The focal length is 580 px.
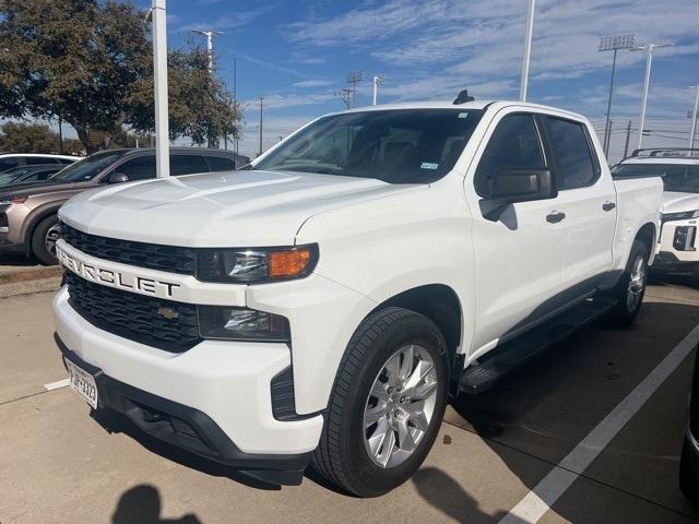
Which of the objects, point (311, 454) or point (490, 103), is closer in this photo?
point (311, 454)

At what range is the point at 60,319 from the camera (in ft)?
9.64

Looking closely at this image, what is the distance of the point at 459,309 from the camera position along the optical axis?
3.06 m

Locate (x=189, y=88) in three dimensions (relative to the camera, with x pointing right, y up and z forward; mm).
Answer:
(-6760, 7314, 24672)

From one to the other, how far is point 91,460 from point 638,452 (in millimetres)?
3015

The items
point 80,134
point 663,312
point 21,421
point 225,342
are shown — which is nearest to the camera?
point 225,342

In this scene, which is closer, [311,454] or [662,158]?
[311,454]

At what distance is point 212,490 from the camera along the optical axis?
9.39 feet

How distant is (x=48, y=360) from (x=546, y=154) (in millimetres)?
3989

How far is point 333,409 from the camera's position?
7.92ft

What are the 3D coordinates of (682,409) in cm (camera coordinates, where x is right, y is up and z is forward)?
(220, -98, 387)

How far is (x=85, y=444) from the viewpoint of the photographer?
10.7 feet

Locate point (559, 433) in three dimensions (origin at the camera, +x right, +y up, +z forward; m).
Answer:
(1.27, -1.04, 3.51)

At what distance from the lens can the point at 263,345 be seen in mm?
2242

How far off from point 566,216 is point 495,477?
1882 mm

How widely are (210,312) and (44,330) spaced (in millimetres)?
3685

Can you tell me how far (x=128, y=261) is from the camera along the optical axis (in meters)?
2.49

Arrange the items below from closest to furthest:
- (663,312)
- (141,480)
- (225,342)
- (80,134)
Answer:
(225,342) < (141,480) < (663,312) < (80,134)

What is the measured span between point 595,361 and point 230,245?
366cm

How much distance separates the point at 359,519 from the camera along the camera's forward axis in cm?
266

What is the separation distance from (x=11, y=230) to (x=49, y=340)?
11.9ft

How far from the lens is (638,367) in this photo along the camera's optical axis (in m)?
4.67

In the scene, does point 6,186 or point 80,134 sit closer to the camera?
point 6,186
